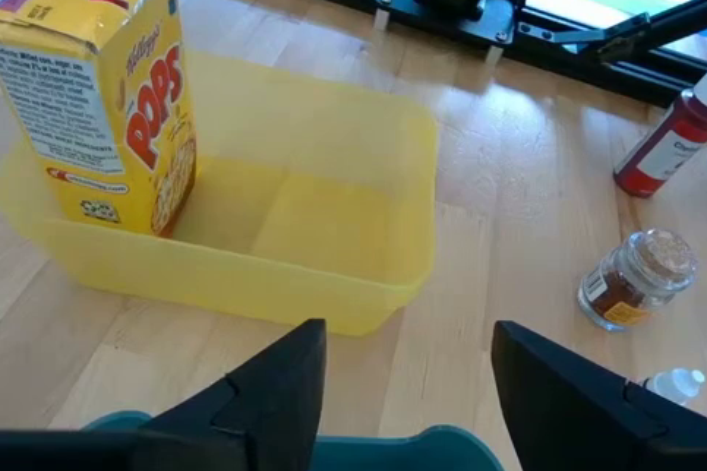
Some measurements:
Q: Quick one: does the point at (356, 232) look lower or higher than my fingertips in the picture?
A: Higher
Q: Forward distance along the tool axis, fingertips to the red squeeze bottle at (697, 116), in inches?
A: 8.8in
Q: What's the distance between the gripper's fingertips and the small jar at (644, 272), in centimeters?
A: 19.9cm
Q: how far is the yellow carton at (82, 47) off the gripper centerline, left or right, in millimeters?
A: Left 104mm
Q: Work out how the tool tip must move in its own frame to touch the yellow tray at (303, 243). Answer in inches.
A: Left 1.8in; down 1.3in; forward 6.7in
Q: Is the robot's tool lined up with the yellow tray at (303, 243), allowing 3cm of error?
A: No
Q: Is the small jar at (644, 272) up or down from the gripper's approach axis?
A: Down
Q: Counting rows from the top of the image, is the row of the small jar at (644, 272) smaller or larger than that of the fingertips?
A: Smaller
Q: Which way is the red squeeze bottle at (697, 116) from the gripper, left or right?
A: Right
